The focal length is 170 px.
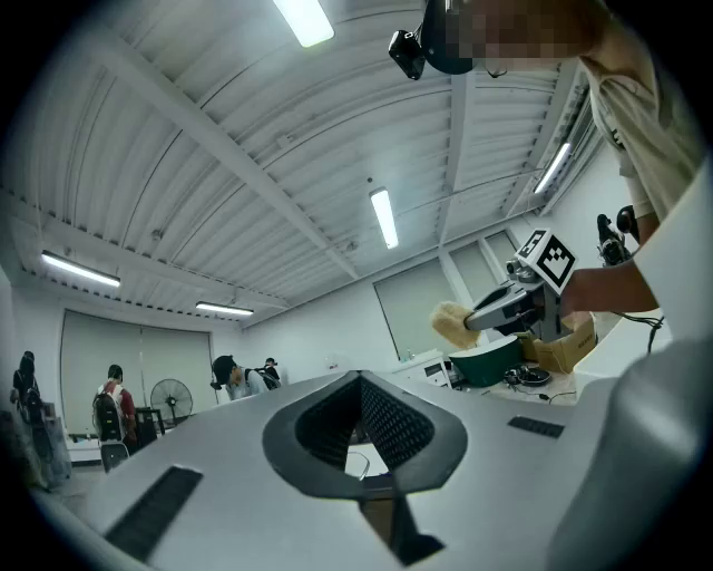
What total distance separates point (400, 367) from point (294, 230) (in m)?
2.775

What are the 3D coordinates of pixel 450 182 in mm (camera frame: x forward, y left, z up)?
(1846, -1249, 1412)

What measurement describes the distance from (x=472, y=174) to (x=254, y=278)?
157.35 inches

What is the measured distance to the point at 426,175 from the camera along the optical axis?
5.878ft

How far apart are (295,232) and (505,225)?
439.1 cm

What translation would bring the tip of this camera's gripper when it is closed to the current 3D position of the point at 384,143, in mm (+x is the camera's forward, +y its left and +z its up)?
(1231, -273, 1483)

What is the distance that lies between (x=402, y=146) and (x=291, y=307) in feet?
12.407

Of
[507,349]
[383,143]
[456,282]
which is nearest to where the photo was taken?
[383,143]

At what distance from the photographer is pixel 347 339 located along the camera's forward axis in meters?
3.535

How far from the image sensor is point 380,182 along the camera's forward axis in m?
1.777

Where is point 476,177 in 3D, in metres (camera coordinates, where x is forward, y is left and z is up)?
(1.955, -1.810, 1.677)

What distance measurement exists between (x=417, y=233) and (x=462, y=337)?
3.087 m

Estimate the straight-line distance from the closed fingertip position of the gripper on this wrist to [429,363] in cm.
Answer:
313.9

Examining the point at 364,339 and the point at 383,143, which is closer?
the point at 383,143

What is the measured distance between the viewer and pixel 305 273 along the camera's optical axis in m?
3.188

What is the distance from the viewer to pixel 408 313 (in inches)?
133.63

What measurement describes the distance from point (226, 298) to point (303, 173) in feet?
8.935

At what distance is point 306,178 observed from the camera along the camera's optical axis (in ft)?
4.993

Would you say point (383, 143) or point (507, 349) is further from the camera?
point (507, 349)

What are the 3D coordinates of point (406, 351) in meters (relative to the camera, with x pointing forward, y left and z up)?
(3.218, -1.006, -1.277)

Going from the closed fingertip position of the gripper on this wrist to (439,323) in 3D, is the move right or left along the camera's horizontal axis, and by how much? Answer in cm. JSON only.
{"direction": "right", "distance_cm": 13.0}

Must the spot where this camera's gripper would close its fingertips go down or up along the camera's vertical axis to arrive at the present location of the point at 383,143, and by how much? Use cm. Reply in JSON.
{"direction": "up", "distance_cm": 147.9}

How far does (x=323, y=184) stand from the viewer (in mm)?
1642

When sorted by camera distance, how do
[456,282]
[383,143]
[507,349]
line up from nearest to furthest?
[383,143]
[507,349]
[456,282]

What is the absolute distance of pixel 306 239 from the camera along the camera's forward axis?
7.680ft

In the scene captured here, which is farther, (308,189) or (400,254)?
(400,254)

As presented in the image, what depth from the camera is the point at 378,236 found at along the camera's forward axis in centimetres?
272.5
